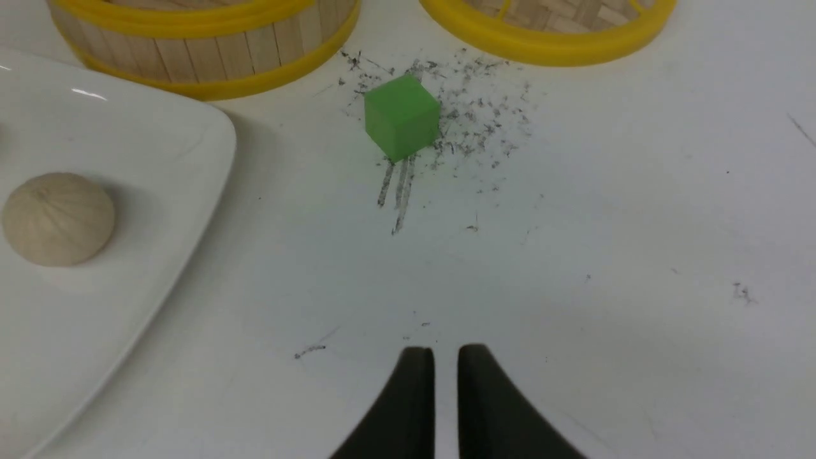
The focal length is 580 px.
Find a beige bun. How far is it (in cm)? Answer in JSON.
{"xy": [59, 218], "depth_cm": 28.9}
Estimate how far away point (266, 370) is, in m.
0.294
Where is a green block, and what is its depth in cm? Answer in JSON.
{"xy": [401, 116], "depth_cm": 34.5}
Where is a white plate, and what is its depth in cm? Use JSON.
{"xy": [128, 128], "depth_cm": 36.5}
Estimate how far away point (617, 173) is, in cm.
37.4
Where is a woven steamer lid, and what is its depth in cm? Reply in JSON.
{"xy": [548, 44], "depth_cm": 41.2}
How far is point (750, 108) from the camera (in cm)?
41.2
